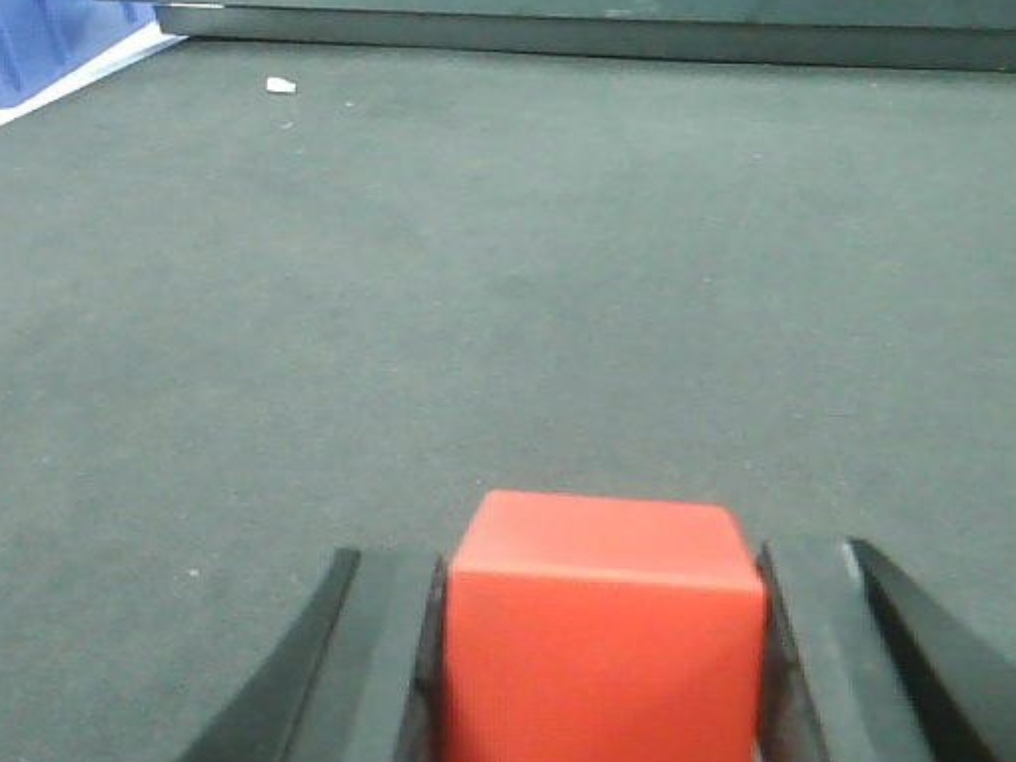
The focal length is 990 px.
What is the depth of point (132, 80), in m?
1.15
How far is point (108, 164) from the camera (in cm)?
93.9
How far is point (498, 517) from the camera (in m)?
0.12
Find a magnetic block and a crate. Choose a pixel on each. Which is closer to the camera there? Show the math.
Magnetic block: pixel (609, 619), depth ≈ 10.4 cm
Crate: pixel (26, 20), depth ≈ 126.3 cm
Comparison: 10.4 < 126.3
Closer to the camera: magnetic block
